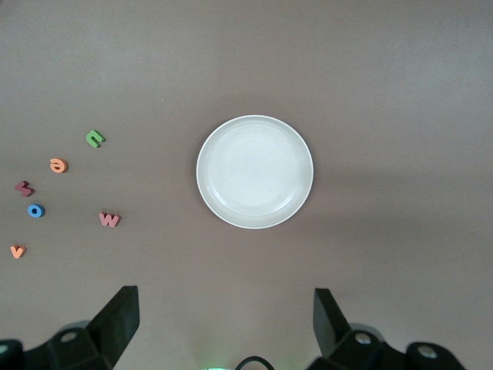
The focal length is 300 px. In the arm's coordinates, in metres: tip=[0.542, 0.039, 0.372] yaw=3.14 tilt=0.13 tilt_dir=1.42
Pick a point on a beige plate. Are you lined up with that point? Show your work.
Beige plate: at (256, 172)
Going straight down, the gripper lands at: (243, 169)
Error right in the picture ≈ 0.021 m
Error up in the picture ≈ -0.006 m
Picture right, in the arm's axes = (cos(yaw), sin(yaw)) = (cos(3.14), sin(3.14)) = (-1.000, 0.002)
Picture up, in the arm's axes = (-sin(yaw), cos(yaw)) = (-0.002, -1.000)
Move = error right · picture right + error up · picture up = 0.021 · (-1.000, 0.002) + (-0.006) · (-0.002, -1.000) = (-0.021, 0.006) m
New position = tip + move = (0.542, 0.039) + (-0.021, 0.006) = (0.521, 0.045) m
Length of the move = √((-0.021)² + 0.006²) = 0.022 m
Lined up (within 0.02 m)? 0.022 ≥ 0.02, so no
